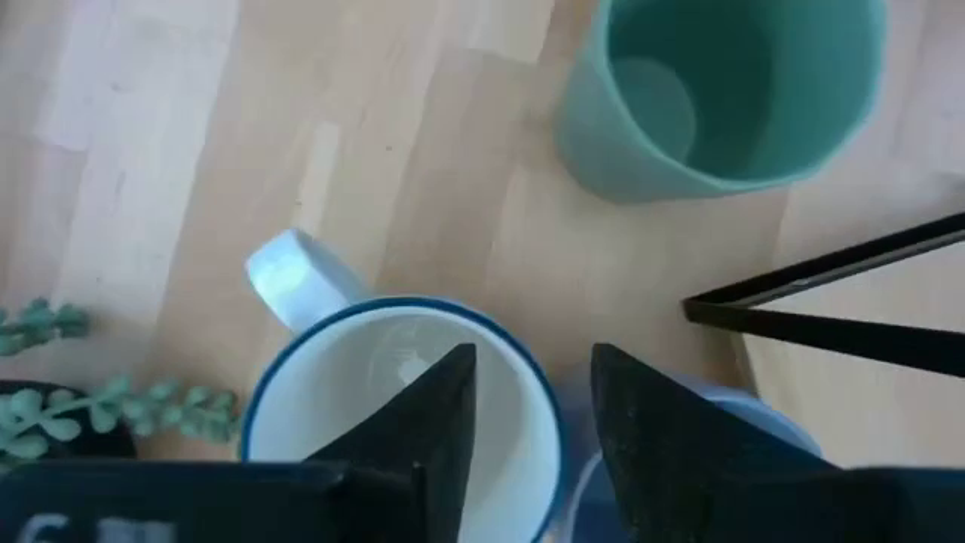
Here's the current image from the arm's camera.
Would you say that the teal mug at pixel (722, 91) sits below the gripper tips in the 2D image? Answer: No.
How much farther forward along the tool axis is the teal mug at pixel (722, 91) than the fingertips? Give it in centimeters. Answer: The teal mug at pixel (722, 91): 14.8 centimeters.
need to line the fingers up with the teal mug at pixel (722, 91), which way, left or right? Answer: Right for the teal mug at pixel (722, 91).
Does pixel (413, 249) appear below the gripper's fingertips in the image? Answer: No.
